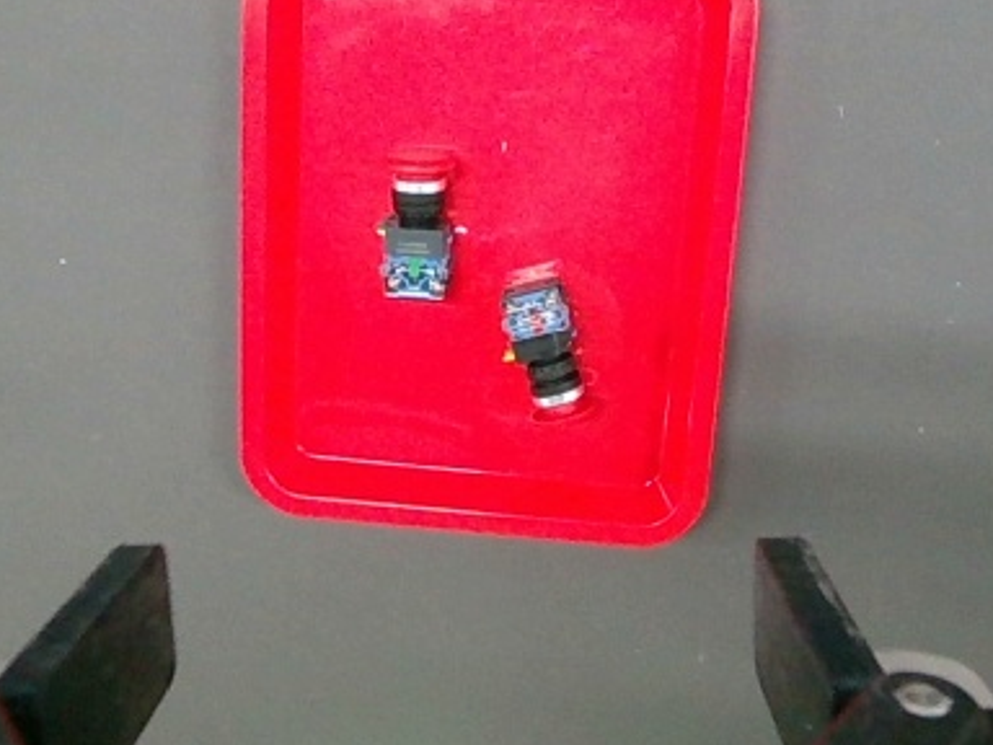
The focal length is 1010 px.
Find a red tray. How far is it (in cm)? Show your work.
Location: (570, 63)
Edge pixels: (245, 215), (733, 245)
Span in pixels = sqrt((733 - 245)^2 + (245 - 215)^2) = 489 px
Physical span ≈ 26.6 cm
Depth = focal length * physical span / span in pixels = 1010 * 26.6 / 489 = 54.9 cm
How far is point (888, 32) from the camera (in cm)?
52.9
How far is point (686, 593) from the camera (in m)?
0.600
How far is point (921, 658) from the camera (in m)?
0.598
